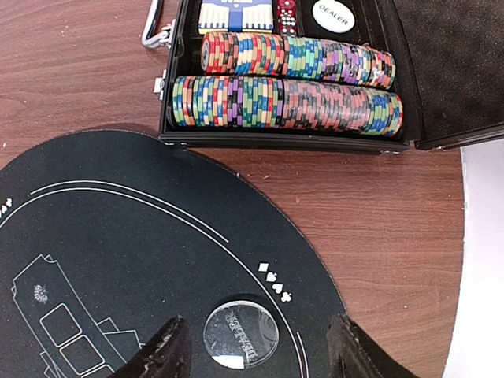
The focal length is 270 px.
**Tell me whether the case at <449, 84> is left or right of the end effector.**
To bring the tool in line with the case at <449, 84>, nudge it right.

**From the gripper's perspective, how far above or below its aim is the case at <449, 84>?**
The gripper's vertical error to the case at <449, 84>, expressed in its own frame, is 9.7 centimeters up.

**Along the approach direction, how far must the gripper still advance to reach the case at <449, 84>?**
Looking down the gripper's axis, the fingertips are behind the case at <449, 84> by 13.2 centimeters.

